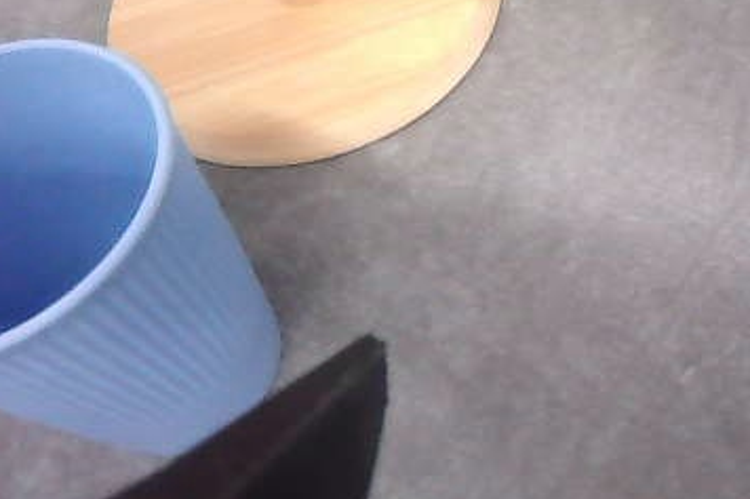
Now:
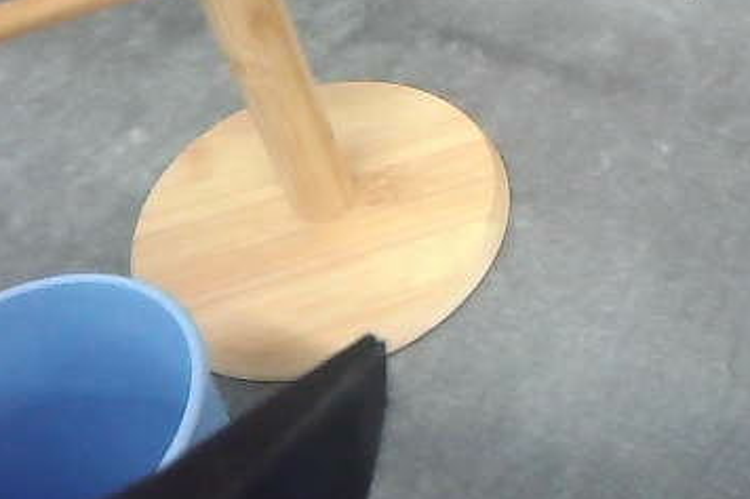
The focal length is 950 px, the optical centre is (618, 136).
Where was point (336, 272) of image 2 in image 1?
[321, 56]
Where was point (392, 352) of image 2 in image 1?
[386, 135]
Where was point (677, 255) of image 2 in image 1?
[680, 30]
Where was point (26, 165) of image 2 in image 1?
out of view
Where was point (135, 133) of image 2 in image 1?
out of view
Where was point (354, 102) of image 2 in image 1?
out of view
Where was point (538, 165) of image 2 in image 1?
out of view
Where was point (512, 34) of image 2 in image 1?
out of view
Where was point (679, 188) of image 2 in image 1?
out of view
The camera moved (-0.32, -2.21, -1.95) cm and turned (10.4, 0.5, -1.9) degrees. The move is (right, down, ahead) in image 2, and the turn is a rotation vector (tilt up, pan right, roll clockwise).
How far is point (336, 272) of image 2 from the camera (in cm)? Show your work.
In image 1: (321, 56)
Lens distortion: small
Corrected for the turn = (321, 56) rotated by (-10.4, -0.5, 1.9) degrees = (312, 219)
Disparity in y = 219 - 272 = -53 px
Pixels from centre = 219 - 136 = 83 px
Depth = (focal length * move down - pixels from centre * move ahead) / disparity = (950 * (-2.21) - 83 * (-1.95)) / (-53) = (-2099.5 - (-161.85)) / (-53) = -1937.65 / (-53) = 36.6 cm
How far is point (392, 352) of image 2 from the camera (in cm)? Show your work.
In image 1: (386, 135)
Lens distortion: small
Corrected for the turn = (386, 135) rotated by (-10.4, -0.5, 1.9) degrees = (371, 301)
Disparity in y = 301 - 352 = -51 px
Pixels from centre = 301 - 136 = 165 px
Depth = (focal length * move down - pixels from centre * move ahead) / disparity = (950 * (-2.21) - 165 * (-1.95)) / (-51) = (-2099.5 - (-321.75)) / (-51) = -1777.75 / (-51) = 34.9 cm
